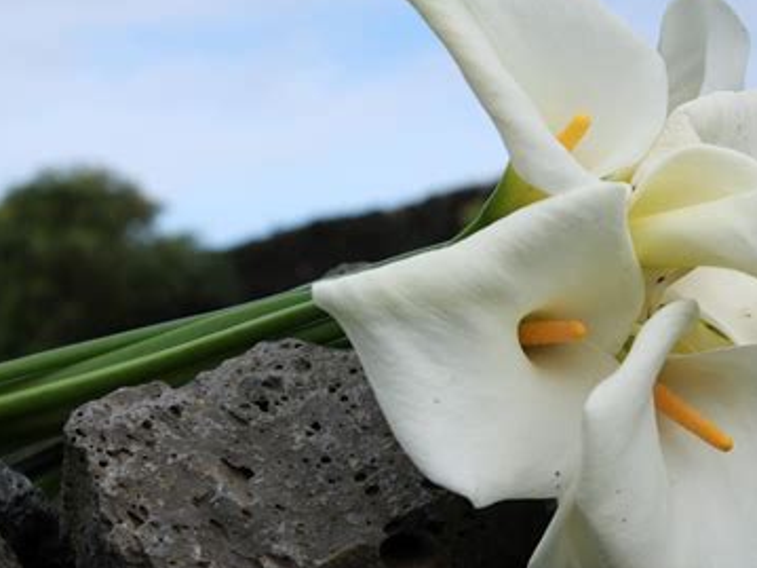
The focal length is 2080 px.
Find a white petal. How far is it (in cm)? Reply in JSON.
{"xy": [479, 349], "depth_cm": 75.0}
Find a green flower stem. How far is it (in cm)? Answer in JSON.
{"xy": [76, 355], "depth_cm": 94.7}
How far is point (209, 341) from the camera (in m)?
0.902
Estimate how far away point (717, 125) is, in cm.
84.1
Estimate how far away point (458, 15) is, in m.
0.811
